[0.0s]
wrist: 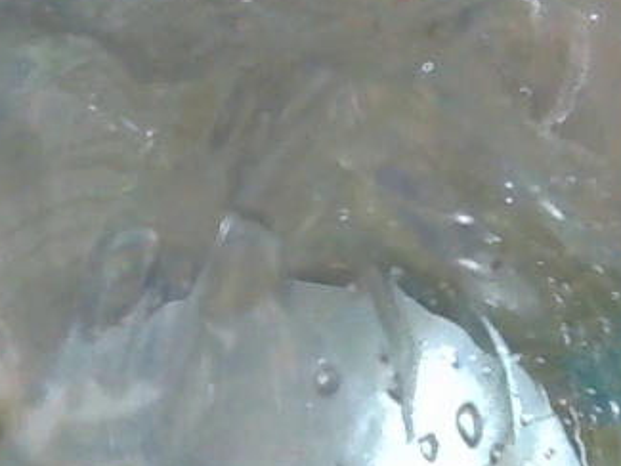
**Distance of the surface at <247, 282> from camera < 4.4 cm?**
no

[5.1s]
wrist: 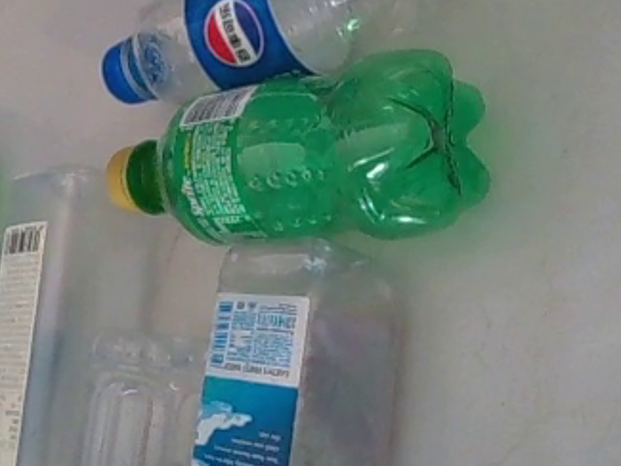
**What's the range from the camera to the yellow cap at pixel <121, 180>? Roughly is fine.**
31 cm

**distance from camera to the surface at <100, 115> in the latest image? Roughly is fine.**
41 cm

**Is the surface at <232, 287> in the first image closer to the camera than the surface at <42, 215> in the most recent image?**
yes

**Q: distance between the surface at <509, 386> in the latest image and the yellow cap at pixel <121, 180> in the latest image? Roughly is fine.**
17 cm

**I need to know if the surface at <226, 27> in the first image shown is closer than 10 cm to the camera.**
yes

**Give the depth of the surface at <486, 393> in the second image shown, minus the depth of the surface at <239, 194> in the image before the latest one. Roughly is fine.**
18 cm

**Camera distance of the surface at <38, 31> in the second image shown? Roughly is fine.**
46 cm

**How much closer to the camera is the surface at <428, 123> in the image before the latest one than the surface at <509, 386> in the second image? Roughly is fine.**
17 cm

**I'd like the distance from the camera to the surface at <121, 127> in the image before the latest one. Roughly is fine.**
7 cm

